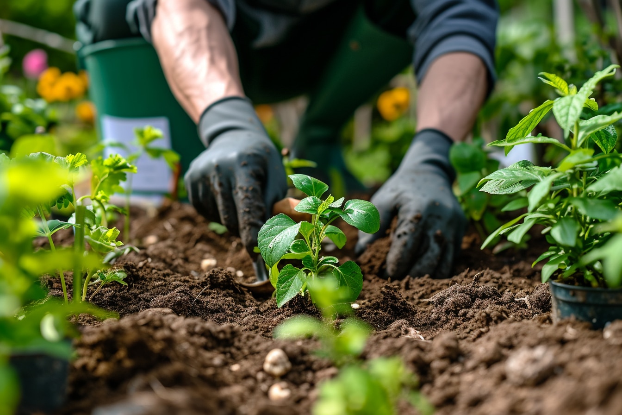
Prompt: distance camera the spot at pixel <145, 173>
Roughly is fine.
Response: About 117 cm from the camera.

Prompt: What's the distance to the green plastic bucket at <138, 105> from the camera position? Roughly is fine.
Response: 118 cm.

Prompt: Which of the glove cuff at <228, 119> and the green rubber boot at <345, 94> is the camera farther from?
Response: The green rubber boot, I'd say.

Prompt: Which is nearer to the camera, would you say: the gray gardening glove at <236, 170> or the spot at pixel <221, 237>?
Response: That would be the gray gardening glove at <236, 170>.

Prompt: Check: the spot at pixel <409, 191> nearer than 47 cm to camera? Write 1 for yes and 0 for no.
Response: 0

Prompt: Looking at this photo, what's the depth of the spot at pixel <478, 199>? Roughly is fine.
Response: Roughly 85 cm.

